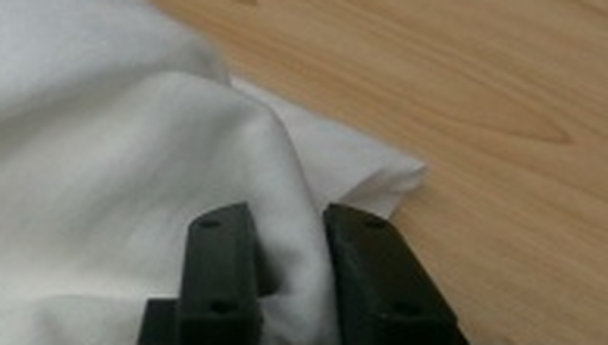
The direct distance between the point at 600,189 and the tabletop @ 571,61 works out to 0.044 m.
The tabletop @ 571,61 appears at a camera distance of 0.201 m.
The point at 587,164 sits 0.180 m from the camera.
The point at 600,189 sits 0.175 m from the camera.
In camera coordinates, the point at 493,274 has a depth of 0.160 m.
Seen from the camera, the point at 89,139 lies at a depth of 0.110 m.
